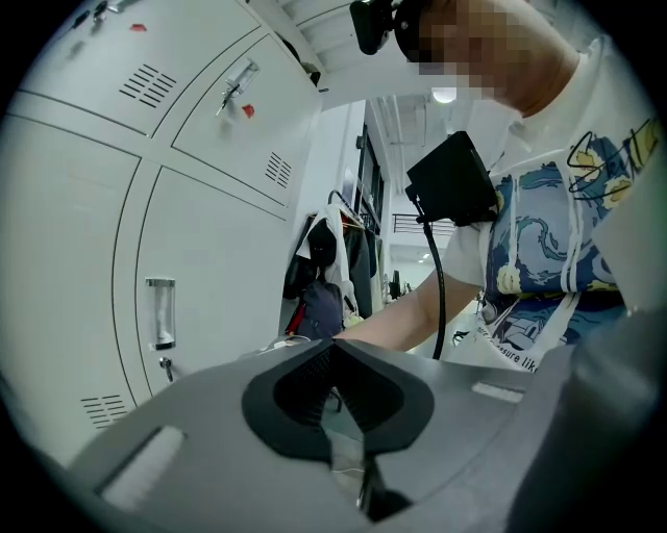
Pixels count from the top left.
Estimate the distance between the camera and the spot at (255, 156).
257 mm from the camera.
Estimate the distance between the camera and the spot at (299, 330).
743 mm from the camera.
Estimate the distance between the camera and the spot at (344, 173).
1629 mm from the camera.
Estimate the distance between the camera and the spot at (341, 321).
810 mm from the camera.
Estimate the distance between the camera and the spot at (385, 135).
3457 mm from the camera.
